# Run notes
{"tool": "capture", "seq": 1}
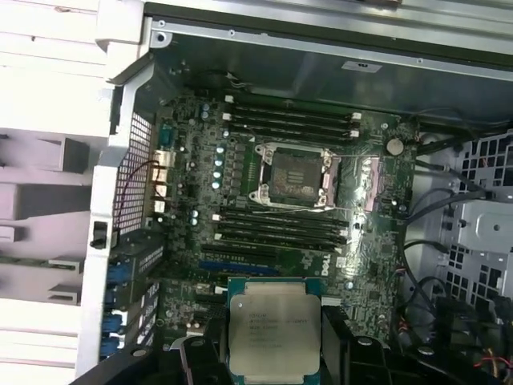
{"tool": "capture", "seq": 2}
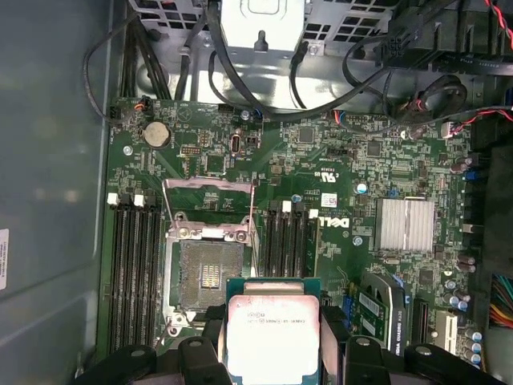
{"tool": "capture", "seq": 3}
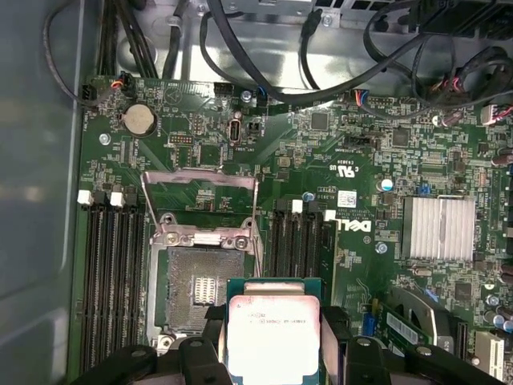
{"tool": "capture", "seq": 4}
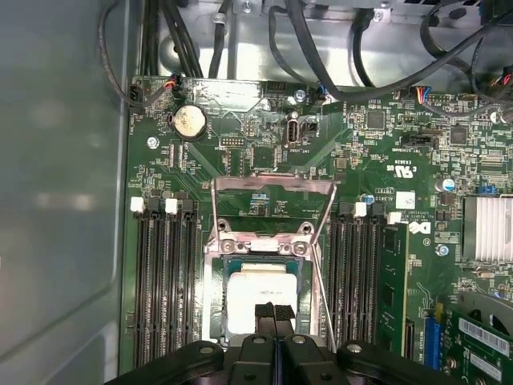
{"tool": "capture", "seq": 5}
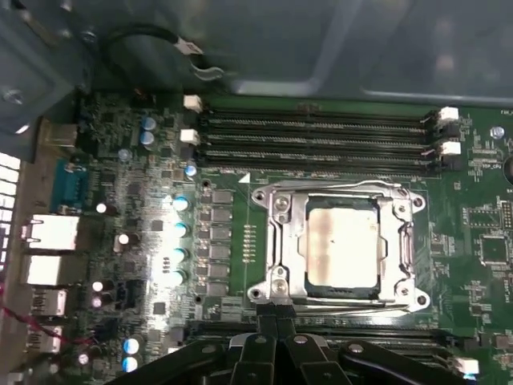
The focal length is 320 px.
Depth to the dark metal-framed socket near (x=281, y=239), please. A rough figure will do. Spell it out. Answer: Seven inches.
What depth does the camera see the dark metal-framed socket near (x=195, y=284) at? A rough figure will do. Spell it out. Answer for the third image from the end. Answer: Nine inches.
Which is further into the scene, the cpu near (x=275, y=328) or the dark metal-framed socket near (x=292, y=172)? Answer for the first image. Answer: The dark metal-framed socket.
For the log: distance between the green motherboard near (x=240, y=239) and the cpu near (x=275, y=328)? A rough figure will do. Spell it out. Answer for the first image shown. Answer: Nine inches.
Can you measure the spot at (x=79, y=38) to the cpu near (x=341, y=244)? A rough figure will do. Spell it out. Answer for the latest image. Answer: Seven inches.
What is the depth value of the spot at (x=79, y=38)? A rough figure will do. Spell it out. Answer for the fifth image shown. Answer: Six inches.
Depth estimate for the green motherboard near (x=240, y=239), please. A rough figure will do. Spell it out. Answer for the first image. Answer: Fifteen inches.
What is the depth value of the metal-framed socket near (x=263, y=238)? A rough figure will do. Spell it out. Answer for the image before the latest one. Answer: Eight inches.
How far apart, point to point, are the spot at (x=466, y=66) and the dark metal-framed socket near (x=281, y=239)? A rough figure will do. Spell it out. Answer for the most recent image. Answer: Five inches.
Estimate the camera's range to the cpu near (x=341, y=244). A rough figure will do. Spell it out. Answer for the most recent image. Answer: Seven inches.
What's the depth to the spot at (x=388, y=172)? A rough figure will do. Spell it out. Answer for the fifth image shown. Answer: Eight inches.
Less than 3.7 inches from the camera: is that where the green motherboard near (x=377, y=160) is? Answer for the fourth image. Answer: No.
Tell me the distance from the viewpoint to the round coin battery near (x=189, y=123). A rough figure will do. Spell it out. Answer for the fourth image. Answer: Eight inches.
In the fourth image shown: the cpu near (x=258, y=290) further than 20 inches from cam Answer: No.
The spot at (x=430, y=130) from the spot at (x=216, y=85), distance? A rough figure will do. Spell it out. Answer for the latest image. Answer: Five inches.
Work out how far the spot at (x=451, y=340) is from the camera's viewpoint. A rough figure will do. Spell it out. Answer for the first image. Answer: Twelve inches.
